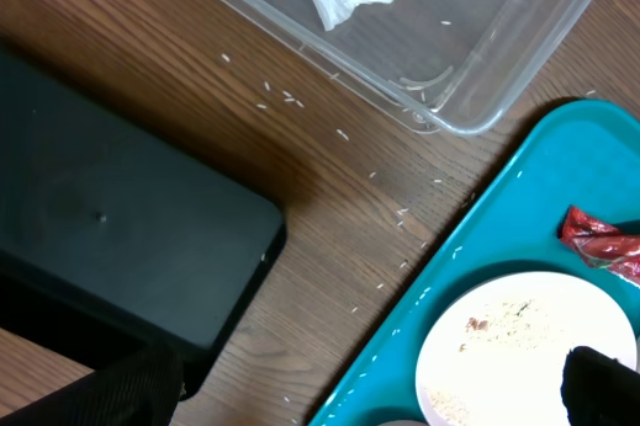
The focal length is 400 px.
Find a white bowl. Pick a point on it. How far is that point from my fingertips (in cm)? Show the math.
Where the fingertips would meet: pixel (370, 361), depth ~ 9.5 cm
White bowl: pixel (527, 408), depth ~ 36.1 cm
Forward = object depth - fingertip depth = 36.1 - 9.5 = 26.6 cm
Right of the fingertips ~ 14.0 cm
Down from the fingertips ~ 13.7 cm
Distance = sqrt(forward**2 + right**2 + down**2) = sqrt(26.6**2 + 14.0**2 + 13.7**2) = 33.0 cm
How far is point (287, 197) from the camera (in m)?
0.313
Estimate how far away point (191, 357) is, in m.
0.344
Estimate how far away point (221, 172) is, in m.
0.304
